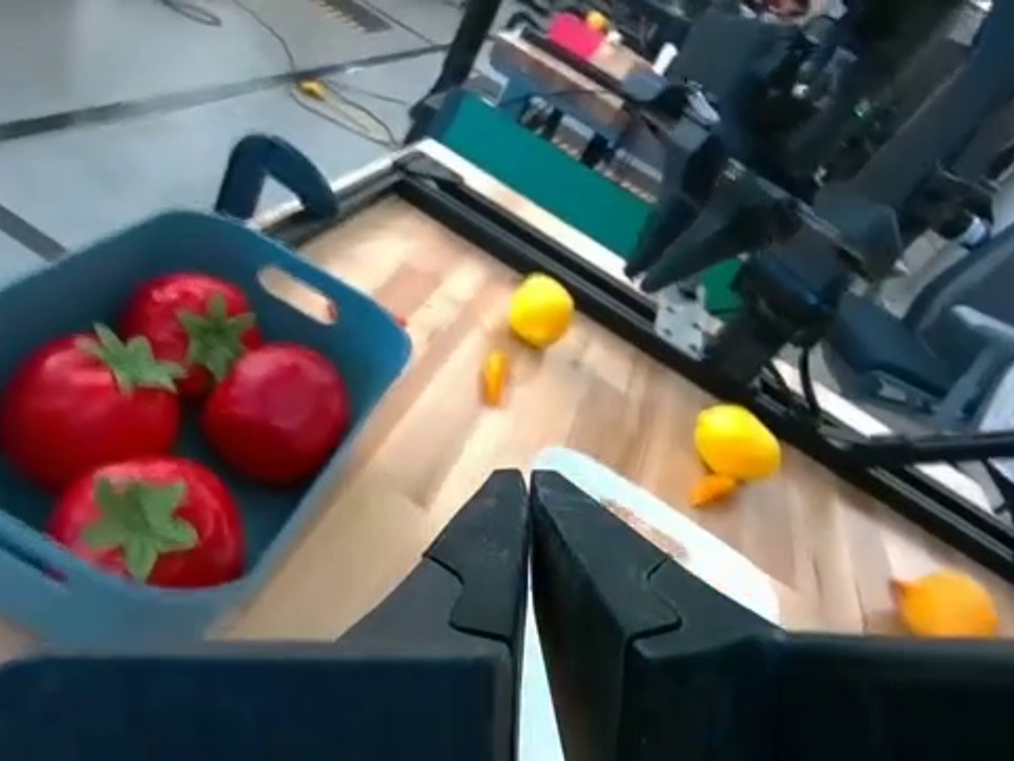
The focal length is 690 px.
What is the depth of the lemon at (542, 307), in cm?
56.6
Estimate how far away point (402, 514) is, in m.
0.376
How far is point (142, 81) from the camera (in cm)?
259.3
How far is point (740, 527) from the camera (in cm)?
51.3
